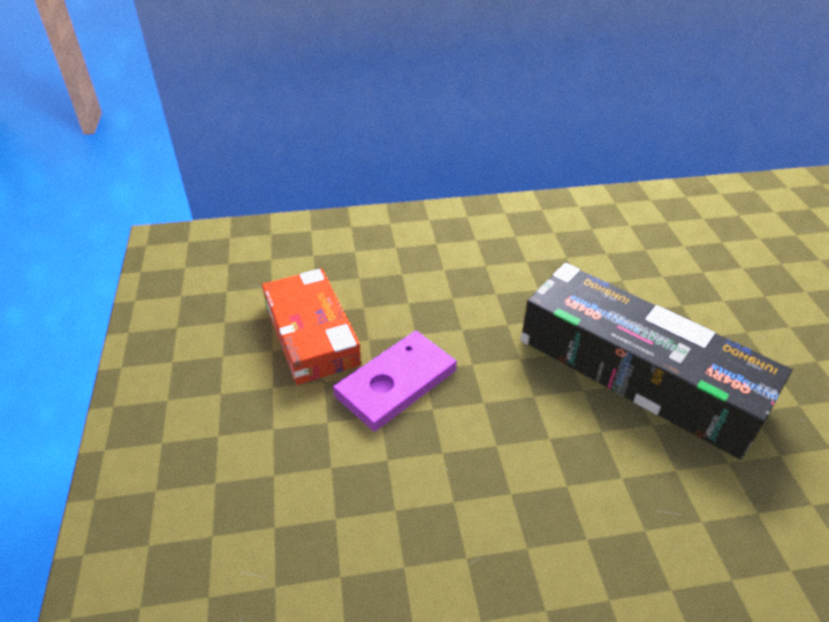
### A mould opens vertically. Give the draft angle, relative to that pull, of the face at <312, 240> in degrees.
90

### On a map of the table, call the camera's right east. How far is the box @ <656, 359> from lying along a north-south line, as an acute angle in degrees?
51

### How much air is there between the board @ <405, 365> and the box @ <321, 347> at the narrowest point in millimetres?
8

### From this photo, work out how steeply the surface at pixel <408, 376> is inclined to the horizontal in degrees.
0

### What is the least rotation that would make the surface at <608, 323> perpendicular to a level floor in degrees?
90

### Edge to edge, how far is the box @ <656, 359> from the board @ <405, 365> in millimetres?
57

